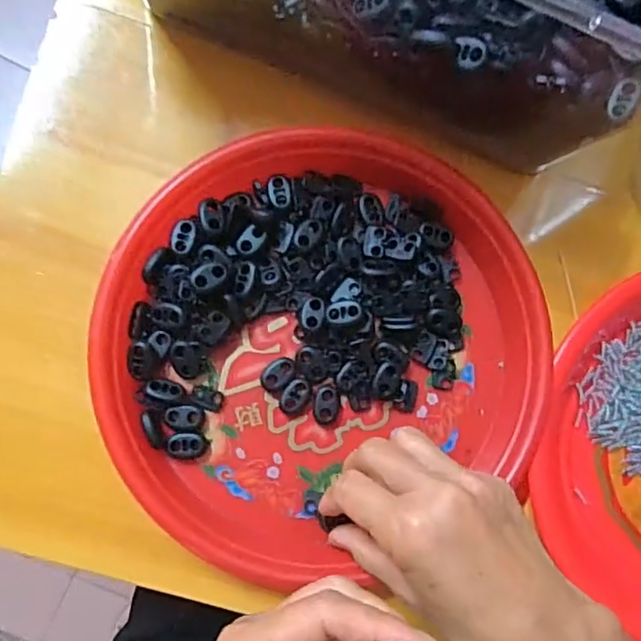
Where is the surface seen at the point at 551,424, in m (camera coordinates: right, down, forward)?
(0.130, 0.060, 0.321)

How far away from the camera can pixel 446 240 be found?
1.114ft

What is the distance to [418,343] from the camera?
1.084 ft

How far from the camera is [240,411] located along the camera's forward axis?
320 mm

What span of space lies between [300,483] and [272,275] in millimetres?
116

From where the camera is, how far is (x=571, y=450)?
0.334 metres

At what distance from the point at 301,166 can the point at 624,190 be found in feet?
0.662

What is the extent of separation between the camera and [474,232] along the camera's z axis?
1.096 feet

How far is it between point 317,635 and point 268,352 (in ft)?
0.516

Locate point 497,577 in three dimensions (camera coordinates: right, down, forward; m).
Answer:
(0.074, 0.108, 0.230)

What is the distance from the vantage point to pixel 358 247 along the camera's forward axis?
33.1 cm

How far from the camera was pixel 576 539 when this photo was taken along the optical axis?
319mm

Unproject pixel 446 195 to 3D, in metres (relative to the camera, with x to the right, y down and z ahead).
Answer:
(0.071, -0.068, 0.336)

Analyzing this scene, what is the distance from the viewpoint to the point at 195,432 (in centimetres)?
31.3

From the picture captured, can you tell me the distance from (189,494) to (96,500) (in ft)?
0.190

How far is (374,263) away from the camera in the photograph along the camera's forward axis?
32.8 cm

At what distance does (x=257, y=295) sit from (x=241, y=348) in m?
0.031

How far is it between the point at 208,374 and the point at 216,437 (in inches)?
1.39
